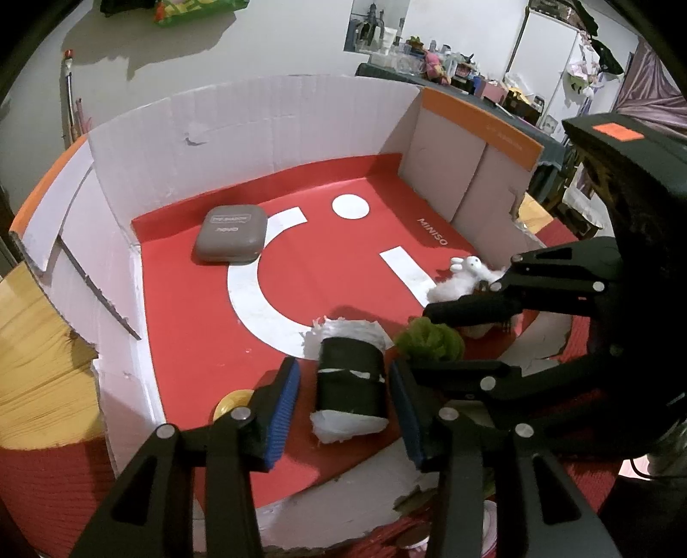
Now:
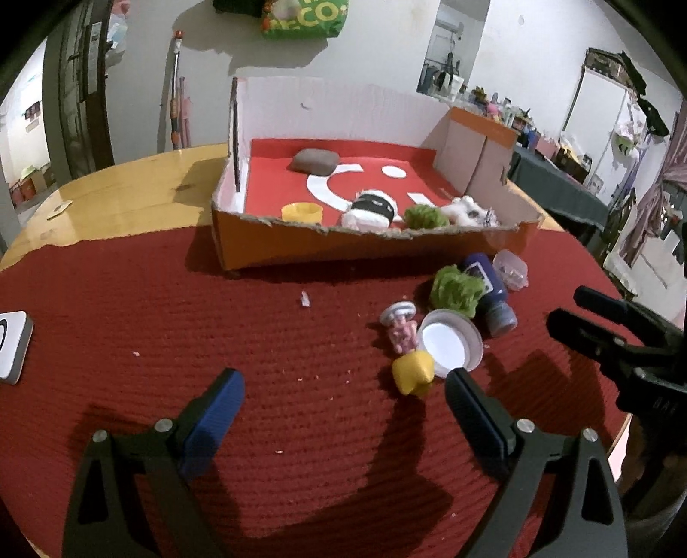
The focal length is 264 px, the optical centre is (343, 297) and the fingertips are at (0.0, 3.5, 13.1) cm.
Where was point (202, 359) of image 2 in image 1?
out of view
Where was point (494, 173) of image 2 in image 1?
[500, 200]
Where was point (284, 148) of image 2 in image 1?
[181, 217]
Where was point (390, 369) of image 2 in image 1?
out of view
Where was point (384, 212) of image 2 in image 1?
[375, 398]
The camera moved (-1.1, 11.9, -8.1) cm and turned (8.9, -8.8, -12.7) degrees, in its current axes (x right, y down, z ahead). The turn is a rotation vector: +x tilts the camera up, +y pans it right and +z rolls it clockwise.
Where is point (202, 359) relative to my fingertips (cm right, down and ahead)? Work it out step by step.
Match in image 1: out of view, so can't triangulate
Estimated depth ≈ 11.5 cm
Right of the camera ≈ -7.0 cm
Down from the camera ≈ 3.1 cm
From the fingertips = (right, down, depth) - fingertips = (-7.0, 3.1, 11.5) - (0.0, 3.5, 13.1) = (-7.0, -0.4, -1.6) cm
Between the fingers? no
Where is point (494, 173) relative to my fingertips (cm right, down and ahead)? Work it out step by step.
Match in image 1: (500, 200)
Lens distortion: too large to triangulate
Estimated depth ≈ 23.4 cm
Right of the camera ≈ 16.7 cm
Down from the camera ≈ -13.8 cm
From the fingertips = (right, down, depth) - fingertips = (16.7, -13.8, 23.4) - (0.0, 3.5, 13.1) = (16.7, -17.3, 10.3) cm
Between the fingers? no
